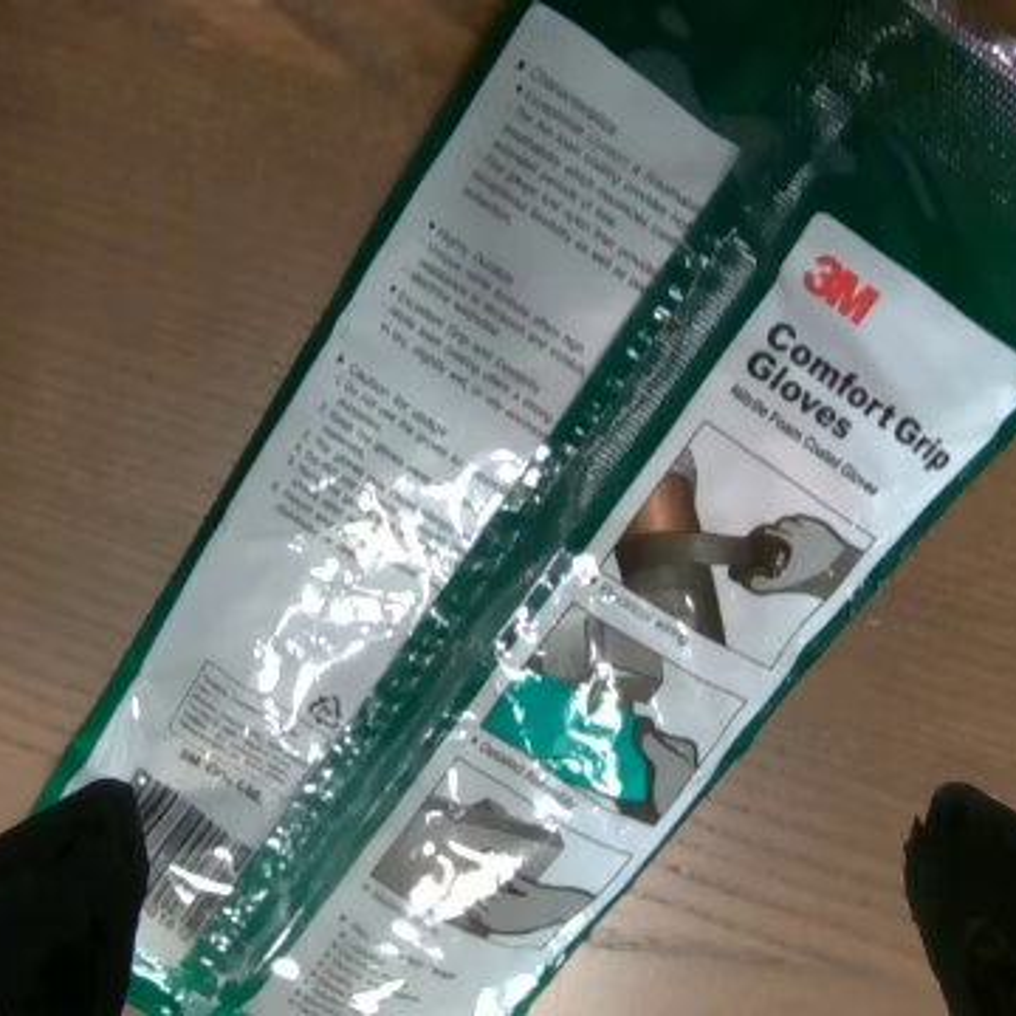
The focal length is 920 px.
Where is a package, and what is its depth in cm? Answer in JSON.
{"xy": [774, 230], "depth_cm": 18.9}
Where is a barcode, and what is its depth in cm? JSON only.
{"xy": [196, 856], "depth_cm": 24.1}
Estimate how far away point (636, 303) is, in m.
0.195
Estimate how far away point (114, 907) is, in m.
0.091
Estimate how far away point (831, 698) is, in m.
0.222
